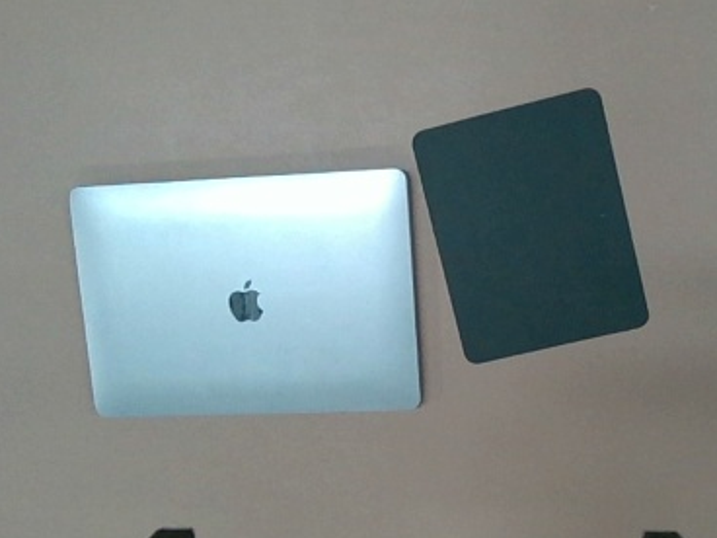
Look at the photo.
The laptop at (x=250, y=295) appears at a camera distance of 66.8 centimeters.
A ruler laid along the laptop at (x=250, y=295) would read about 30.2 centimeters.
For the laptop at (x=250, y=295), the width is 21.1 centimeters.
